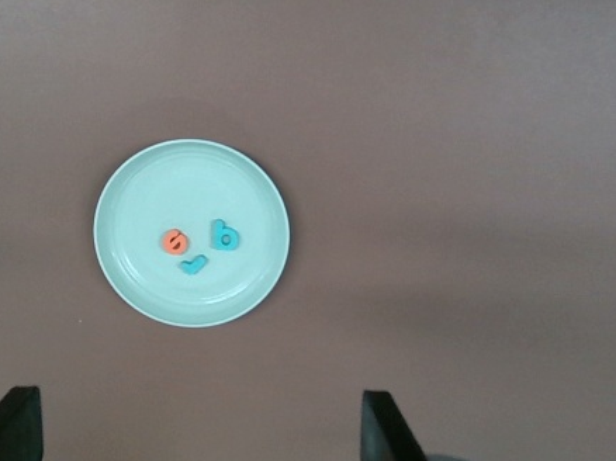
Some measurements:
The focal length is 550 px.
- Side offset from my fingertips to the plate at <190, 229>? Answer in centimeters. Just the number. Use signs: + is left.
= 4.0
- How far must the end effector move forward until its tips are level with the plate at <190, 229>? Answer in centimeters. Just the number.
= 40.9
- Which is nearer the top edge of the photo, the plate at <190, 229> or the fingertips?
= the plate at <190, 229>
